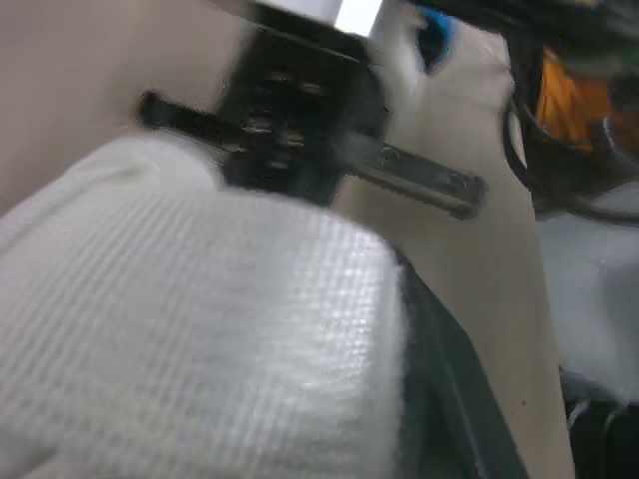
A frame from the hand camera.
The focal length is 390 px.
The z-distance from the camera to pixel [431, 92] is 260 millimetres.
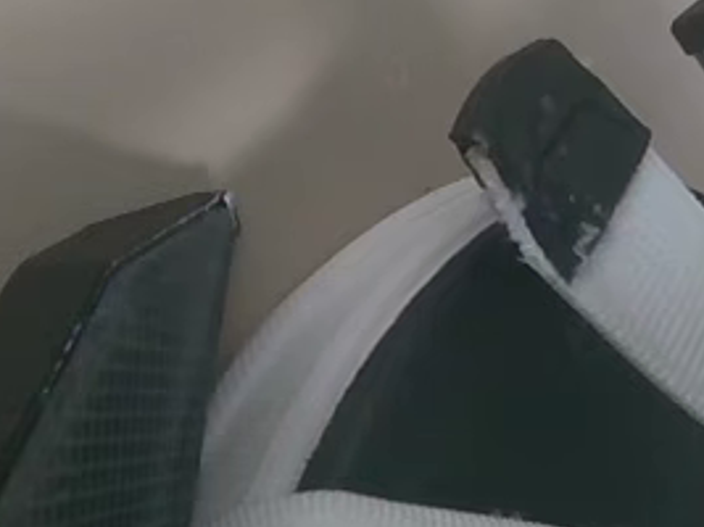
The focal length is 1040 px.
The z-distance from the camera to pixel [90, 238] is 86 millimetres.
